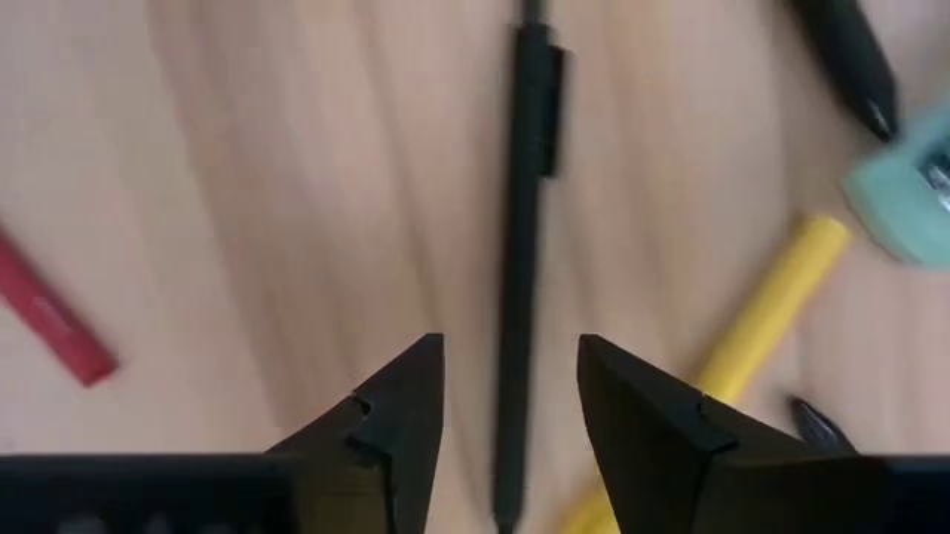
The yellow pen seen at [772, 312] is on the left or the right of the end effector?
right

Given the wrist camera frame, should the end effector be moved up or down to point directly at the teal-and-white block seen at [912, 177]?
up

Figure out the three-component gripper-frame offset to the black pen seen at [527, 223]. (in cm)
0.4 centimeters right, 2.5 centimeters up and 2.0 centimeters forward

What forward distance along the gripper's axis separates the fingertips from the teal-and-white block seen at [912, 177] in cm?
1.6 centimeters

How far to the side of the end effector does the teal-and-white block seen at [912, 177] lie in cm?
9.2 centimeters right

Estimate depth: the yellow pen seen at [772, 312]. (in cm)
12.2 centimeters

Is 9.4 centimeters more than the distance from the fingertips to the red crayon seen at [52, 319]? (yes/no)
no

